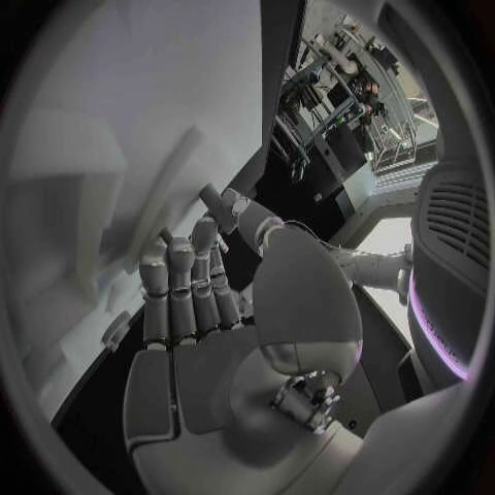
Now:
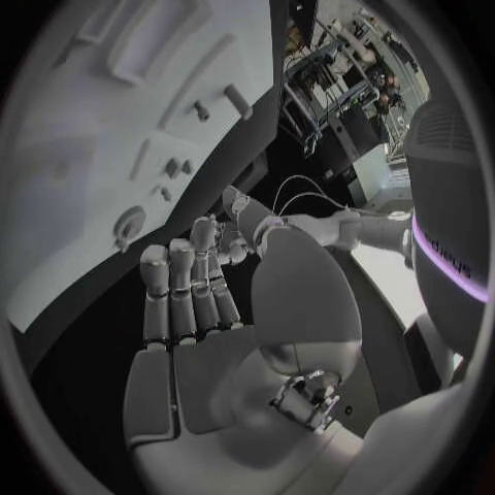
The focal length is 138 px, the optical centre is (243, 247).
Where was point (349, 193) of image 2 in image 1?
[337, 205]
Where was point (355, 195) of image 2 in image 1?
[343, 206]
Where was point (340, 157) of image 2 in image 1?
[328, 178]
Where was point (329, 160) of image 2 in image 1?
[317, 182]
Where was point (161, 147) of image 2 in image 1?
[131, 279]
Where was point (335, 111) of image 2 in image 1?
[322, 133]
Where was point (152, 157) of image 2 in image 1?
[124, 290]
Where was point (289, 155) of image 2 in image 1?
[276, 174]
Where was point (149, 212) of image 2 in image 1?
[133, 305]
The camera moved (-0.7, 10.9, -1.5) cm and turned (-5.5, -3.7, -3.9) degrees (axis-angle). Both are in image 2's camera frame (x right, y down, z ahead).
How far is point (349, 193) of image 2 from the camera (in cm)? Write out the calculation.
Match in image 1: (337, 205)
Lens distortion: too large to triangulate
Estimated depth ≈ 231.9 cm
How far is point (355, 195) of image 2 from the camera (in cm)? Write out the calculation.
Match in image 1: (343, 206)
Lens distortion: too large to triangulate
Estimated depth ≈ 235.6 cm
